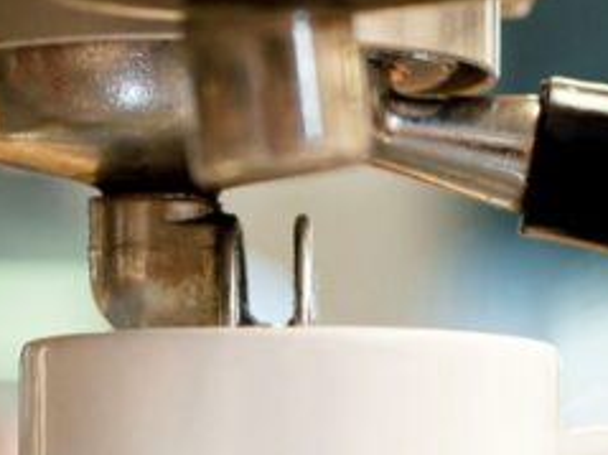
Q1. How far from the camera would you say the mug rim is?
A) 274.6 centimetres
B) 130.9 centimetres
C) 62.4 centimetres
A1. C

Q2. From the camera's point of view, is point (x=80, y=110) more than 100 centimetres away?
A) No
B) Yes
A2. A

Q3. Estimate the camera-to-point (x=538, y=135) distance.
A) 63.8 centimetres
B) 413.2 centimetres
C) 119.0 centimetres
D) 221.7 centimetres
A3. A

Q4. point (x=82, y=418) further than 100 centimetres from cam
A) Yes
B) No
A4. B

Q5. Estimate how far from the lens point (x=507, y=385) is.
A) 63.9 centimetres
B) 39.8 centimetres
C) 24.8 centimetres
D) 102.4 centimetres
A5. A

